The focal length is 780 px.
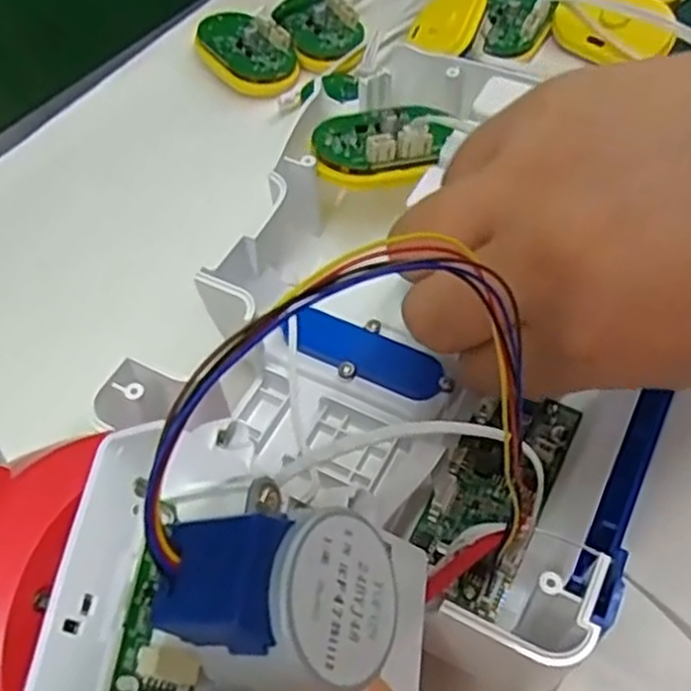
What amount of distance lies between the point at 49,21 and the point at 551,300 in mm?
801

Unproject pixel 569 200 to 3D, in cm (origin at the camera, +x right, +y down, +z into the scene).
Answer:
(4.6, -3.0, 16.1)

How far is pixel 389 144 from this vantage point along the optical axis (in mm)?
249

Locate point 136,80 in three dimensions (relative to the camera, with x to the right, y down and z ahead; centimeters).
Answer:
(-9.2, -11.6, 33.9)

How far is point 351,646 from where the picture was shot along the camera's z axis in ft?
0.329

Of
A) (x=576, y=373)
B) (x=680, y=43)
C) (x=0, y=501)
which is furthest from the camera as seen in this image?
(x=680, y=43)

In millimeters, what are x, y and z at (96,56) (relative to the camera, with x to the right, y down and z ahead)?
(-278, -323, 861)

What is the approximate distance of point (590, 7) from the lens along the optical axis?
342mm

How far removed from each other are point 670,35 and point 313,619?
0.321m

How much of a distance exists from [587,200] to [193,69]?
241mm

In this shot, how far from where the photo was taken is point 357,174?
0.827ft

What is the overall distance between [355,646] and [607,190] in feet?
0.352

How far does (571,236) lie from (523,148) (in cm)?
2.6

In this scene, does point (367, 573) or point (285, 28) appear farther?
point (285, 28)

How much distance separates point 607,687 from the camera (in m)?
0.209

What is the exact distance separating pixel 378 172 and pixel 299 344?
0.061 metres

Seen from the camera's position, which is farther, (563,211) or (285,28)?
(285,28)

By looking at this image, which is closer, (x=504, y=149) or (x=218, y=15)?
(x=504, y=149)

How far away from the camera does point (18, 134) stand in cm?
33.5

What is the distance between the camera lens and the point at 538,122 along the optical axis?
174mm

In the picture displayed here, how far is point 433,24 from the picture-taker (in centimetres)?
34.9

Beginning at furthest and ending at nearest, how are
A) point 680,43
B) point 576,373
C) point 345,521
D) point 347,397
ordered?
point 680,43 → point 347,397 → point 576,373 → point 345,521

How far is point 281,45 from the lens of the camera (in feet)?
1.159
